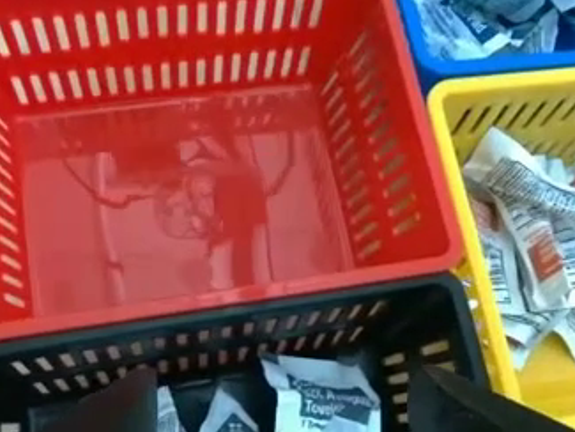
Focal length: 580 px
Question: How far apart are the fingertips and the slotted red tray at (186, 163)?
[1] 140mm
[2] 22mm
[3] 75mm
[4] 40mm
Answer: 1

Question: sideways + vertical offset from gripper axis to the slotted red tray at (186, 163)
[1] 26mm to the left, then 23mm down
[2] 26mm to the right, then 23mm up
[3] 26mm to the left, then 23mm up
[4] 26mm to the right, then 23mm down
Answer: 3

